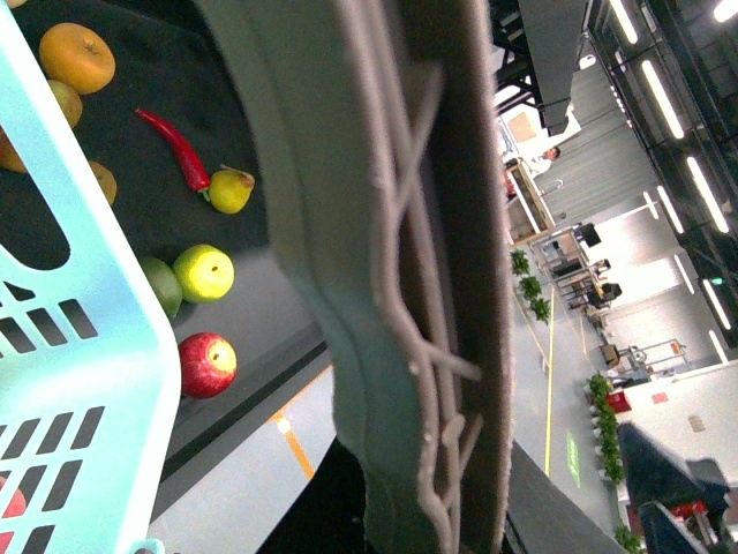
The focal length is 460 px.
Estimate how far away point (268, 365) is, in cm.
70.7
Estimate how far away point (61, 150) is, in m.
0.195
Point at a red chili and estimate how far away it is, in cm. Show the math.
Pixel: (196, 176)
Edge pixels: (152, 113), (206, 188)
Span in the image = sqrt((206 - 152)^2 + (188 - 113)^2) = 92 px
True span: about 13.2 cm
Depth = focal length * true span / span in the image = 460 * 13.2 / 92 = 66.0 cm
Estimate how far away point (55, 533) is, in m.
0.182
